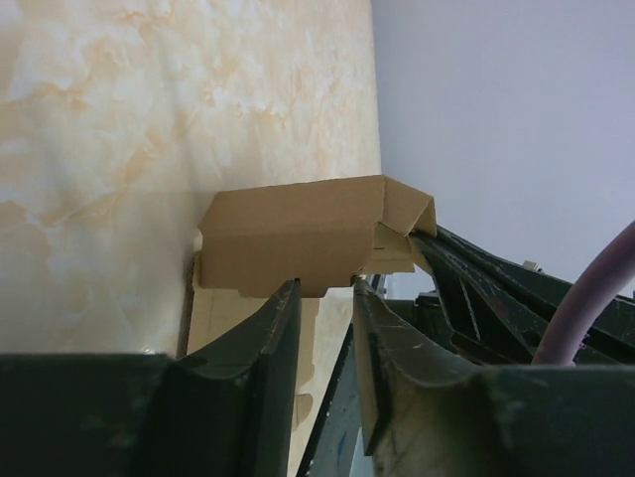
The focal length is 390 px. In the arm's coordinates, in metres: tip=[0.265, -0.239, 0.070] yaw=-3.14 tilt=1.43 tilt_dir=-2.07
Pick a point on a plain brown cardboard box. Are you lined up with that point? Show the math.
Plain brown cardboard box: pixel (324, 233)
Where the gripper would land if lowered vertically: (193, 291)
Gap right in the picture ≈ 0.002 m
Gap up in the picture ≈ 0.022 m
Picture right, in the arm's axes = (cos(yaw), sin(yaw)) = (cos(-3.14), sin(-3.14)) = (-1.000, -0.002)
Picture up, in the arm's axes = (-sin(yaw), cos(yaw)) = (0.002, -1.000)
Move = gap right × picture right + gap up × picture up = 0.002 × (-1.000, -0.002) + 0.022 × (0.002, -1.000) = (-0.002, -0.022) m
New position = tip + move = (0.265, -0.239) + (-0.002, -0.022) = (0.263, -0.261) m
Distance to move = √((-0.002)² + (-0.022)²) = 0.022 m
Lined up (within 0.02 m)? 0.022 ≥ 0.02, so no
